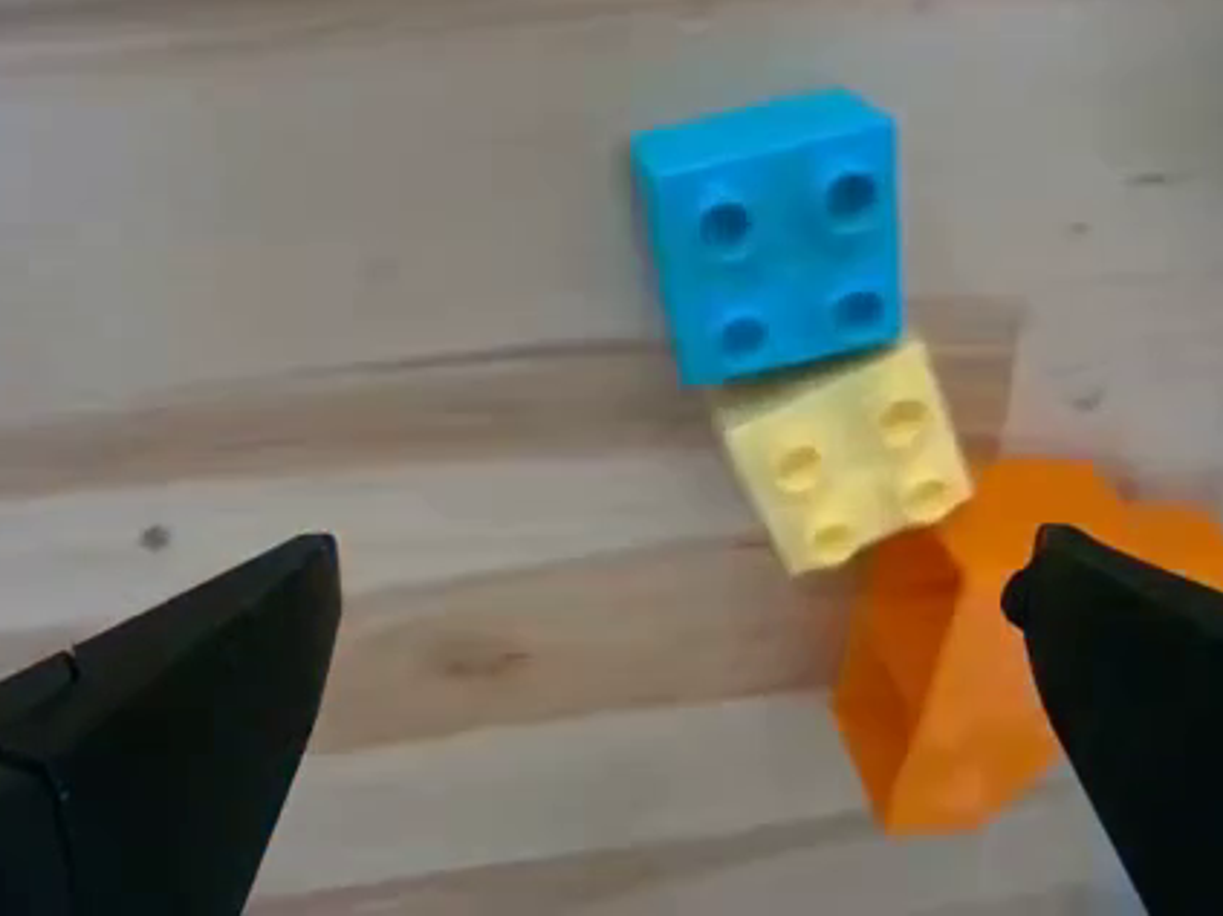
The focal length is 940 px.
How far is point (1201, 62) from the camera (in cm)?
13.6
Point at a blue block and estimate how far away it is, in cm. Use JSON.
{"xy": [773, 229], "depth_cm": 12.0}
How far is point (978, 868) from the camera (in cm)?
23.6
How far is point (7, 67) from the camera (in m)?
0.120
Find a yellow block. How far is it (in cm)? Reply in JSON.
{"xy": [842, 463], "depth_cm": 14.1}
